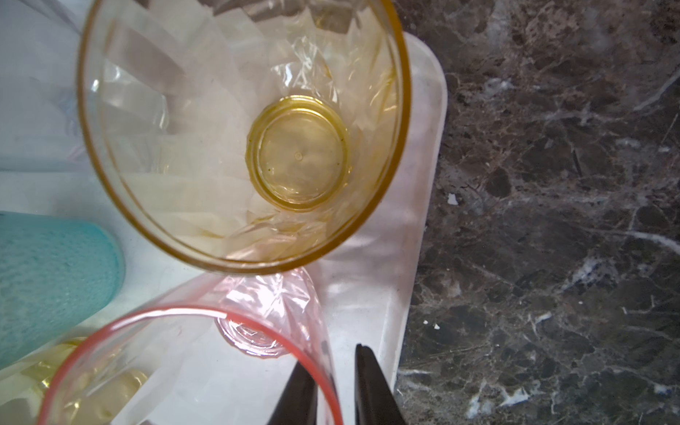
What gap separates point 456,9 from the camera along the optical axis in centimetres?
15.1

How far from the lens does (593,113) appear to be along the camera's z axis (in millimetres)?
155

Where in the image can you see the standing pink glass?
(253, 296)

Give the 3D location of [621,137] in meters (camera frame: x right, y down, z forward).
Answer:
(0.172, -0.043, 0.156)

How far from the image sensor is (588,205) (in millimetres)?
159

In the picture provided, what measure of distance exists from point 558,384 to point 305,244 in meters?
0.211

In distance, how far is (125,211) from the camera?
0.062 m

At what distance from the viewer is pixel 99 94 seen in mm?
63

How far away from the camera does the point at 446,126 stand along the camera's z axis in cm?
15.5

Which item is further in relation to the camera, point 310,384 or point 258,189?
point 258,189

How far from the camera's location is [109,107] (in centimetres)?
6.5

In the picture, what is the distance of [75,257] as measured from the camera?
0.405ft

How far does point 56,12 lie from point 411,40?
0.680 ft

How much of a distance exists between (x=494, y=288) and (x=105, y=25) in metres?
0.209

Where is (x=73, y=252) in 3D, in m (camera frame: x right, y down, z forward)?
(-0.139, 0.020, 0.124)

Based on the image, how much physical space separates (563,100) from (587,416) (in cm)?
19.8

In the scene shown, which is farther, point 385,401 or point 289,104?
point 289,104
